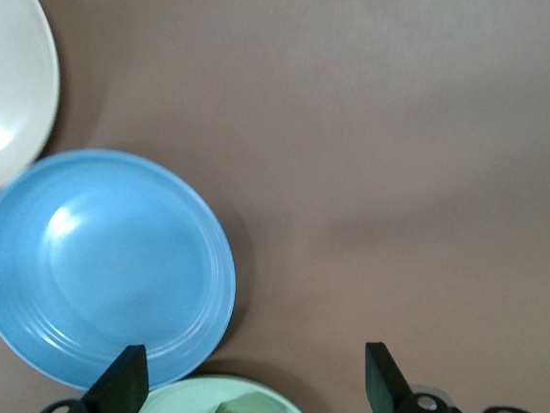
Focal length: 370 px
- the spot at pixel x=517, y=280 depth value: 30.1 cm
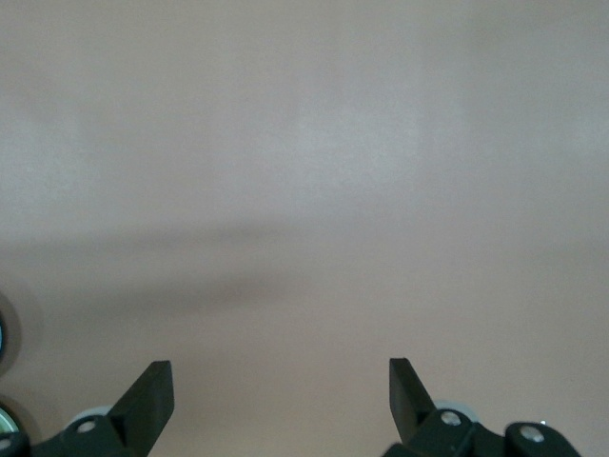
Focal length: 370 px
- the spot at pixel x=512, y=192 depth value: 61.0 cm
